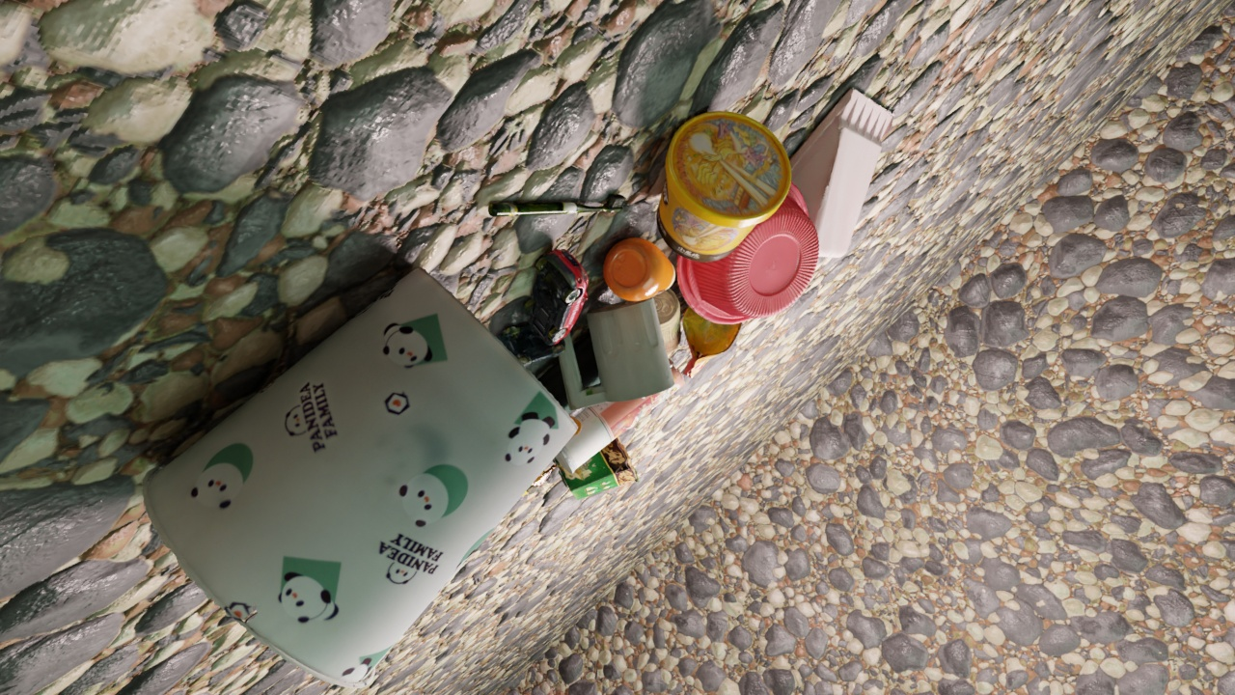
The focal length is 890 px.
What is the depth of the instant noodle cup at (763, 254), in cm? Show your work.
Edge pixels: (687, 305), (815, 226)
True size ≈ 17.5 cm
Size in the image = √((815 - 687)² + (305 - 226)²) = 150 px
Distance from the camera = focal length × true size / size in the image = 890 × 17.5 / 150 = 103.8 cm
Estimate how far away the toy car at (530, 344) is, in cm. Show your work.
Edge pixels: (505, 327), (554, 357)
True size ≈ 6.0 cm
Size in the image = √((554 - 505)² + (357 - 327)²) = 57 px
Distance from the camera = focal length × true size / size in the image = 890 × 6.0 / 57 = 93.7 cm
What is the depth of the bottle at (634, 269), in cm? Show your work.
Edge pixels: (602, 271), (675, 272)
True size ≈ 8.1 cm
Size in the image = √((675 - 602)² + (272 - 271)²) = 73 px
Distance from the camera = focal length × true size / size in the image = 890 × 8.1 / 73 = 98.8 cm
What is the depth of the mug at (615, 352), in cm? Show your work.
Edge pixels: (559, 368), (664, 343)
True size ≈ 12.2 cm
Size in the image = √((664 - 559)² + (368 - 343)²) = 108 px
Distance from the camera = focal length × true size / size in the image = 890 × 12.2 / 108 = 100.5 cm
